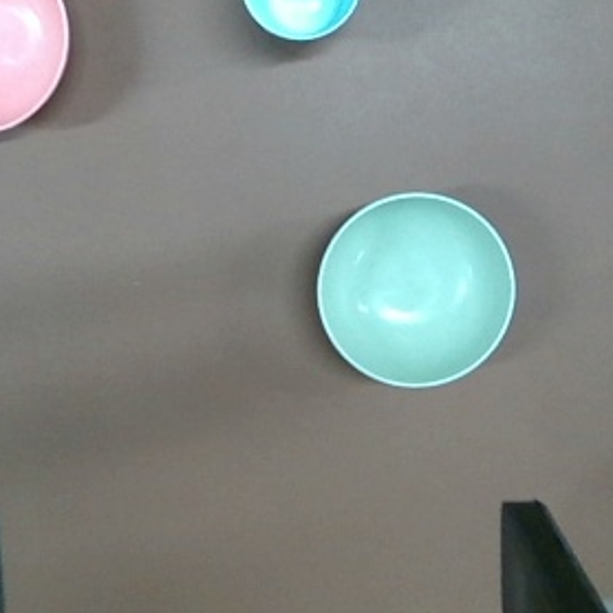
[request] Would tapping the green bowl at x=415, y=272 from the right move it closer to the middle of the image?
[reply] Yes.
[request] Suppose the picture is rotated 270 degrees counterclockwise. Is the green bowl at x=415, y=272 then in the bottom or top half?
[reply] Bottom.
